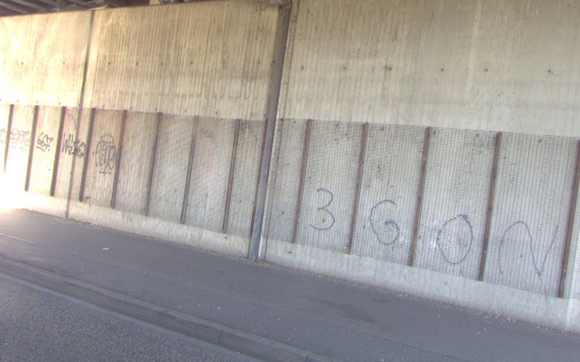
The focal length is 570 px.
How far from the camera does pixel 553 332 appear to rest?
6.80 metres

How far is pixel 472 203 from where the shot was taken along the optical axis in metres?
7.85

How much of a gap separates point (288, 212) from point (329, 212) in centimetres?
82

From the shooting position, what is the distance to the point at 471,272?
7766 millimetres

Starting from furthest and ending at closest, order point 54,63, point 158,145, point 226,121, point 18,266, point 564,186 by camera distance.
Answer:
point 54,63
point 158,145
point 226,121
point 18,266
point 564,186

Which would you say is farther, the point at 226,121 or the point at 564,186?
the point at 226,121

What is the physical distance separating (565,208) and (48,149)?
11350 millimetres

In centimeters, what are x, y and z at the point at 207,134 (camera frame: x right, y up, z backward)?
(-153, 82, -1085)

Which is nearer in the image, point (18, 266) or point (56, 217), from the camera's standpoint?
point (18, 266)

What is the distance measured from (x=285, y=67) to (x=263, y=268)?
3366 mm

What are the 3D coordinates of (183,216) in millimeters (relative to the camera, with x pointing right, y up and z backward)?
(-2019, -663, -10978)

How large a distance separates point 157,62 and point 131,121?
131cm

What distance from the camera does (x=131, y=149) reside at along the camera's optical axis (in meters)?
12.1

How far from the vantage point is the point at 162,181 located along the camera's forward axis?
1147 cm

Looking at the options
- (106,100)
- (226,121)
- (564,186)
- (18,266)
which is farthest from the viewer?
(106,100)

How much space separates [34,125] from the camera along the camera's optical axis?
14080 mm

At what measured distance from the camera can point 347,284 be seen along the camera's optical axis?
8651 millimetres

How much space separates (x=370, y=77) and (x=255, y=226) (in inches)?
123

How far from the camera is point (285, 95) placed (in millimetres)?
9946

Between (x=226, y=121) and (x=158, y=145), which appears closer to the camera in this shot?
(x=226, y=121)

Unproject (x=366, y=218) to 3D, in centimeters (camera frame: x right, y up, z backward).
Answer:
(121, -56, -880)

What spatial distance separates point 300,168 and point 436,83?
262 centimetres

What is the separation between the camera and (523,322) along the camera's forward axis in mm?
7281
